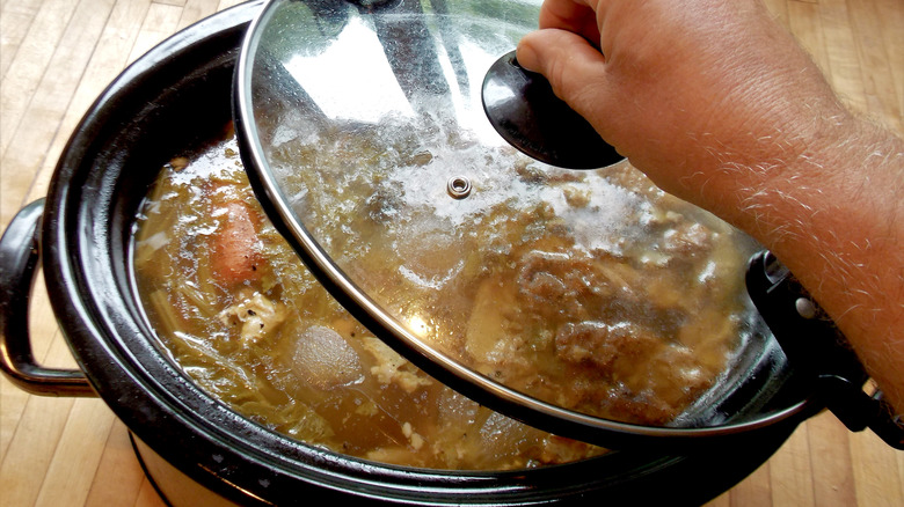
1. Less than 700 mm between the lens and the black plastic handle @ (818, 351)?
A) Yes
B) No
A)
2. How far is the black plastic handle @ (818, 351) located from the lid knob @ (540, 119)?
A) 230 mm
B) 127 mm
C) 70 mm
B)
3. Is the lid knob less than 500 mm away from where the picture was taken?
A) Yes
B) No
A)
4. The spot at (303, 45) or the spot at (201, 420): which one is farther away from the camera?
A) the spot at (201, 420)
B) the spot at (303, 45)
B)
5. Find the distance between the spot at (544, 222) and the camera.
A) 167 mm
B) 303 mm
B)
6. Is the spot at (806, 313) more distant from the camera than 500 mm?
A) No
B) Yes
A)
